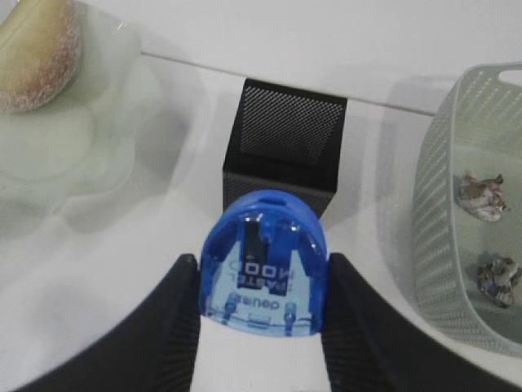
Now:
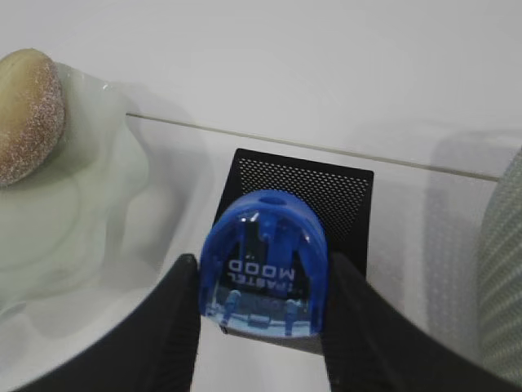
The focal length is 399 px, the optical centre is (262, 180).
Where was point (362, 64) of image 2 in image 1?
[335, 14]
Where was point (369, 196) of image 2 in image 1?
[343, 119]
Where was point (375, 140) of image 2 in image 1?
[344, 81]
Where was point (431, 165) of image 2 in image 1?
[386, 103]
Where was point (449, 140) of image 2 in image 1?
[402, 84]
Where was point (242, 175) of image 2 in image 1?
[246, 102]
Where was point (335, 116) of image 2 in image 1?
[312, 59]
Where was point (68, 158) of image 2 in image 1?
[81, 87]
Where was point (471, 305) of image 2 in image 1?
[408, 207]
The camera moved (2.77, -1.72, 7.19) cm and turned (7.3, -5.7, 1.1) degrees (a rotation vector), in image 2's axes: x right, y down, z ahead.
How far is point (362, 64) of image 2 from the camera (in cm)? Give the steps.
Same point in image 1: (335, 14)
Lens distortion: small
Without the rotation = (335, 14) rotated by (-7.3, 5.7, -1.1) degrees = (370, 66)
Disparity in x = 370 - 362 = 8 px, too small to triangulate
Depth: about 39.4 cm
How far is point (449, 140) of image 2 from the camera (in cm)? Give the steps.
Same point in image 1: (402, 84)
Lens distortion: small
Without the rotation = (402, 84) rotated by (-7.3, 5.7, -1.1) degrees = (443, 131)
Disparity in y = 131 - 140 = -9 px, too small to triangulate
Depth: about 34.1 cm
